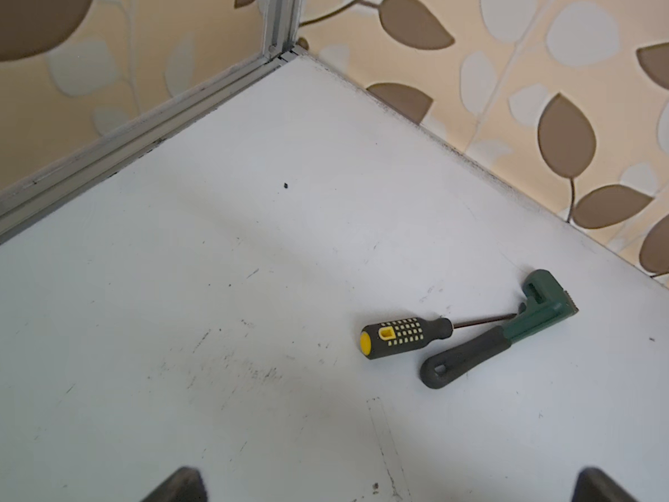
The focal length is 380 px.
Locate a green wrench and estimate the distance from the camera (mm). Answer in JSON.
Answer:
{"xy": [494, 337], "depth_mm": 340}

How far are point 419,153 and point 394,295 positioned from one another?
0.232 metres

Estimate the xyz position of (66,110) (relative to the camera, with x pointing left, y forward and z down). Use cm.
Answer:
(23.5, 38.8, -11.6)

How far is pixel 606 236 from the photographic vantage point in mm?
533

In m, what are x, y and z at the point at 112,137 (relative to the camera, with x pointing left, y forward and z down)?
(0.228, 0.445, -0.109)

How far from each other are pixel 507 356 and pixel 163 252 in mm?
325

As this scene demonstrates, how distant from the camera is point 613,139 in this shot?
0.460m

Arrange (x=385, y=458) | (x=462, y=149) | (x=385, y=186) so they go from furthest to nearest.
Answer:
1. (x=462, y=149)
2. (x=385, y=186)
3. (x=385, y=458)

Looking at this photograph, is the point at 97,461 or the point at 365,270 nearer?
the point at 97,461

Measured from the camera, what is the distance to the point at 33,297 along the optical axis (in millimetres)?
285

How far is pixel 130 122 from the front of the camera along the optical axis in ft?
1.506

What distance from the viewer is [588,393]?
0.349m

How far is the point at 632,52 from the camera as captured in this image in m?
0.405

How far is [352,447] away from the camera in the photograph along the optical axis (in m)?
0.270

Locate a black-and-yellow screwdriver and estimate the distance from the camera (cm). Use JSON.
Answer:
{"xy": [404, 333], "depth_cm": 30.6}

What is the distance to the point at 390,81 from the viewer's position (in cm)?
57.3

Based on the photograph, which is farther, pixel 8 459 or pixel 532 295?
pixel 532 295

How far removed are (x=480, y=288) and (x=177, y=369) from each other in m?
0.299

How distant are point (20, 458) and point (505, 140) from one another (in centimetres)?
58.4
